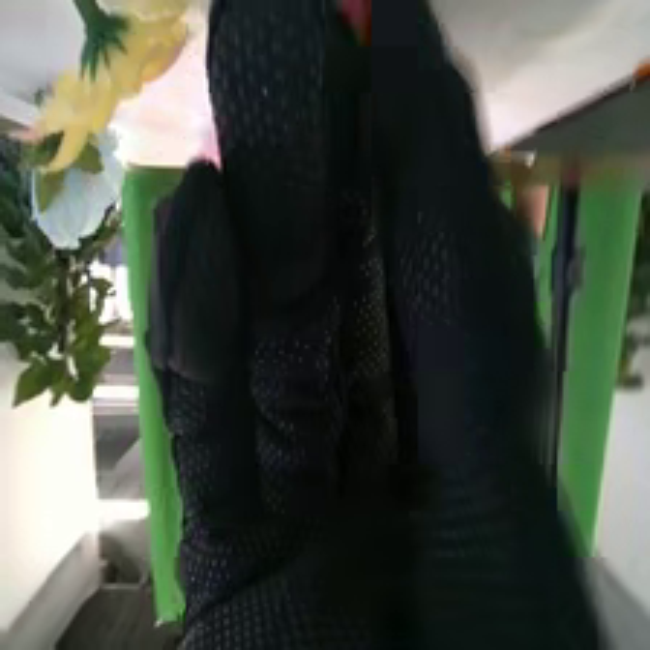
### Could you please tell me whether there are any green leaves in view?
Yes, there are green leaves in view.

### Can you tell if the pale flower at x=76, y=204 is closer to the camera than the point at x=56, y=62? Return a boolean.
false

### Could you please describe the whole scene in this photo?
A dark, textured object that looks like a black gloved hand or gripper fills the middle of the view. Behind it are bright green upright strips, with pale surfaces around them. Yellow and pale flowers with green leaves are on the left side.

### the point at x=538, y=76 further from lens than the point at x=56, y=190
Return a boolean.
false

